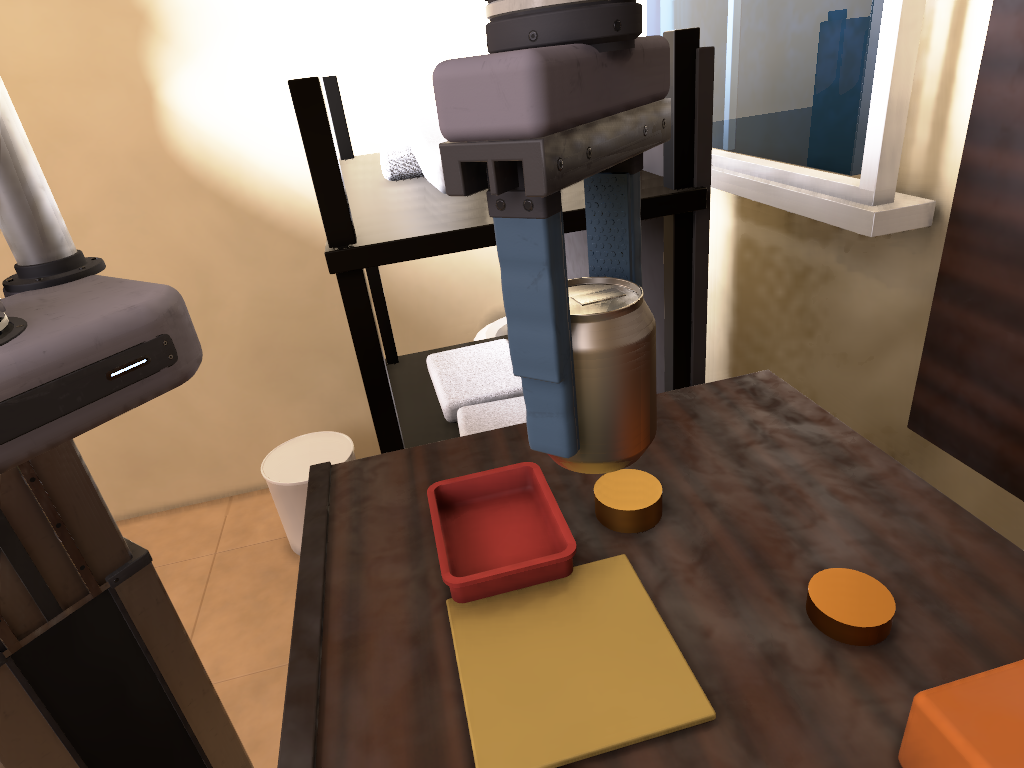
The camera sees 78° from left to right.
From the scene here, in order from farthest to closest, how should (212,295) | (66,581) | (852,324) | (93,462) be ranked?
(93,462) → (212,295) → (852,324) → (66,581)

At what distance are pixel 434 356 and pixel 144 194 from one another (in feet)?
3.186

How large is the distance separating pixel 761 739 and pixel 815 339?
1.153 meters

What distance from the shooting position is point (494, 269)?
2.054 metres

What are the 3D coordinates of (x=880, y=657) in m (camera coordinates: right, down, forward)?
(0.242, 0.180, 0.417)

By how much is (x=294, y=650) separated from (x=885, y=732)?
394 mm

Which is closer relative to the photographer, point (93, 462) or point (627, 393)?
point (627, 393)

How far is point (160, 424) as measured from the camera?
2029mm

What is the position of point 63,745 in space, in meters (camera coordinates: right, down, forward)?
(-0.507, 0.409, 0.717)

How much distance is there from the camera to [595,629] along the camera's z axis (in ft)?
1.496

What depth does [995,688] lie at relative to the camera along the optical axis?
12.90 inches

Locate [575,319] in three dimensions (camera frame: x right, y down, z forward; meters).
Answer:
(0.029, -0.030, 0.291)

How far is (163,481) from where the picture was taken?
2.115m

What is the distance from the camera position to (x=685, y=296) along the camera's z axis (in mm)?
808

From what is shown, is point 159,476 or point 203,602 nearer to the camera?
point 203,602

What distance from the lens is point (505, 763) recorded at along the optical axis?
1.238 feet

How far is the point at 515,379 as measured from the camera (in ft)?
4.433

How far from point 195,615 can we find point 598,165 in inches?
72.70

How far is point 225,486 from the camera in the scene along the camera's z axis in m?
2.174

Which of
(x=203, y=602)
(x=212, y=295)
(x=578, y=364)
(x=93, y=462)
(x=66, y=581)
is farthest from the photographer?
(x=93, y=462)

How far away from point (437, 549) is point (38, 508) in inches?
18.01

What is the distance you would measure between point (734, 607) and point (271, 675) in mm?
1381

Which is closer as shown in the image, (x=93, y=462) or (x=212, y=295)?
(x=212, y=295)
